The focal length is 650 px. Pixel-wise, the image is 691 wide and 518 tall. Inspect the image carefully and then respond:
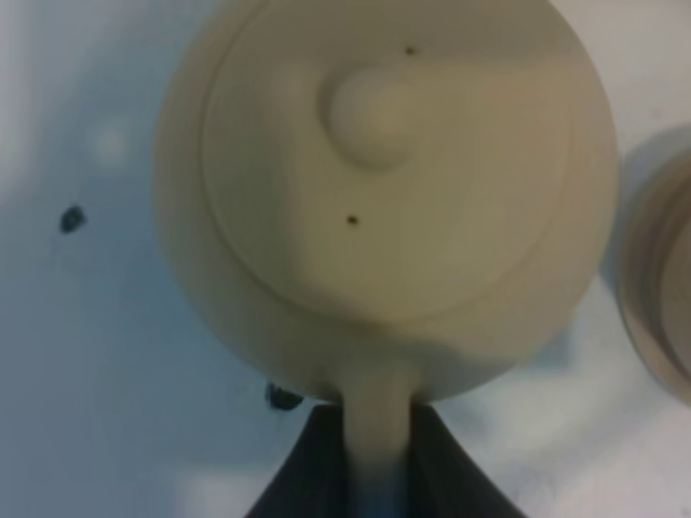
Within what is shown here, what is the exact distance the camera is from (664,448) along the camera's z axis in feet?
0.610

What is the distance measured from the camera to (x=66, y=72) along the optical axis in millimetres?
185

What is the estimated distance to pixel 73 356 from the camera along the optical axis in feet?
0.611

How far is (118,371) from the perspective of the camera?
0.610ft

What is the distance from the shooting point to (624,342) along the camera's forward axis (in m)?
0.185

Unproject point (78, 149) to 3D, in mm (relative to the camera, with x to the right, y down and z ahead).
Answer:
(-75, -30, 186)

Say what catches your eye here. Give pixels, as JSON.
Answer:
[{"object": "knobbed lid", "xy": [371, 113]}, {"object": "handle", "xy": [376, 424]}]

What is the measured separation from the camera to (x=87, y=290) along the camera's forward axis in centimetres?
18.6

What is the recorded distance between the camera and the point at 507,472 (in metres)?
0.187

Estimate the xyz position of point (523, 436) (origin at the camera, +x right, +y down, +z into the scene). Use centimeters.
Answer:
(5.0, 5.1, 18.7)

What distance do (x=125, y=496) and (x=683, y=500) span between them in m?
0.157

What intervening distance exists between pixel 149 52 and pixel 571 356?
0.145 m

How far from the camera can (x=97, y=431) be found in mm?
187

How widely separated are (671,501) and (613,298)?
6.0 cm

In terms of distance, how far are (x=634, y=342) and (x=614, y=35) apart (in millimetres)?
85
